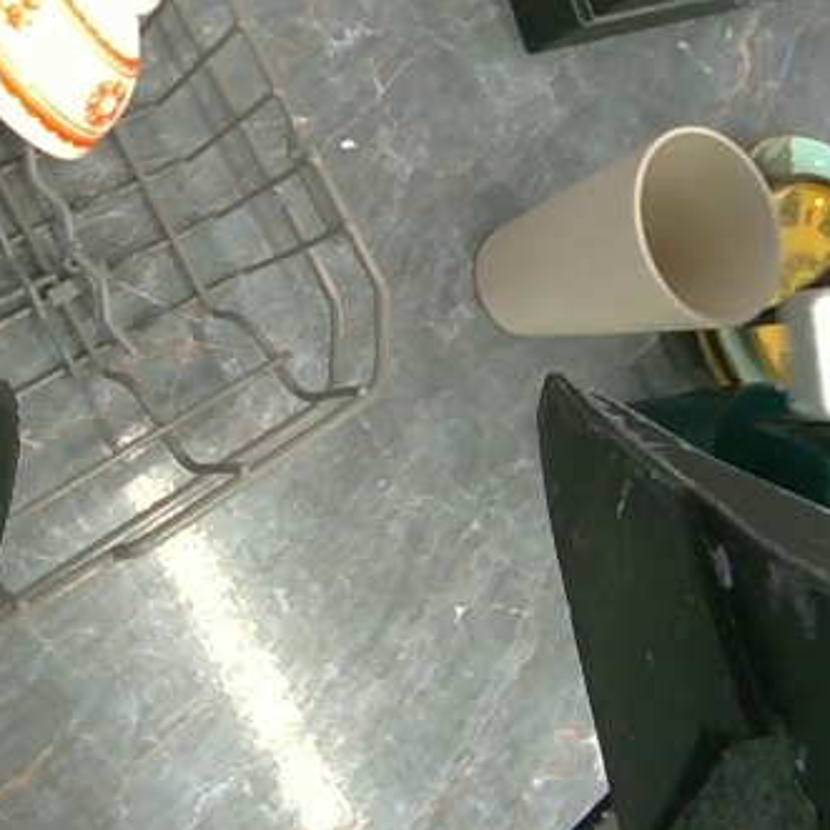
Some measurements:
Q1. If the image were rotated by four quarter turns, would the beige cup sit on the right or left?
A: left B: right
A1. B

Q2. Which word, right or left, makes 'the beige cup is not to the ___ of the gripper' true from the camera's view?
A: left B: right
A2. A

